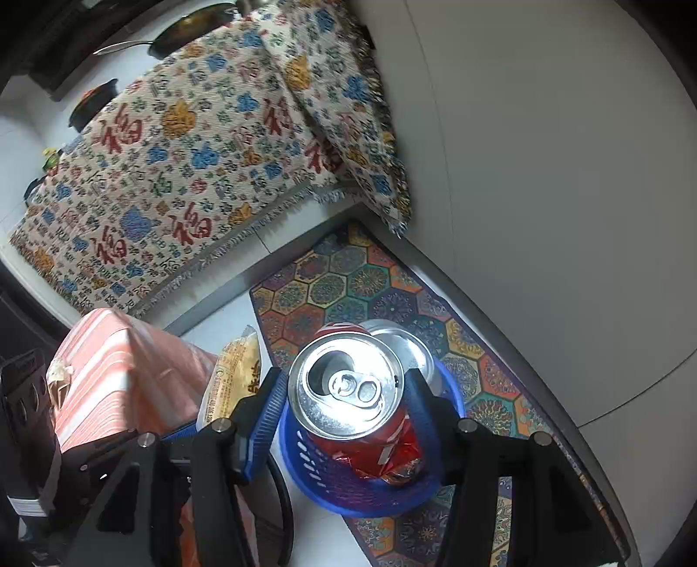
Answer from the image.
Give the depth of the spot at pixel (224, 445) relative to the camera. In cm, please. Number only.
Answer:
6.8
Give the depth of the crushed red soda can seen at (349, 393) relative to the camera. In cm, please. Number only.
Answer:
11.5
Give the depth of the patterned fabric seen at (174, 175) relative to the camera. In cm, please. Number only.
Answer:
51.3
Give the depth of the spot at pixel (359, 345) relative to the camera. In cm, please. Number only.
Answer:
12.5
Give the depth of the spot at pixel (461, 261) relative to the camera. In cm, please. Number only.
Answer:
45.2
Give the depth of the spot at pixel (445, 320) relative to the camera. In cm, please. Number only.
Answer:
60.9
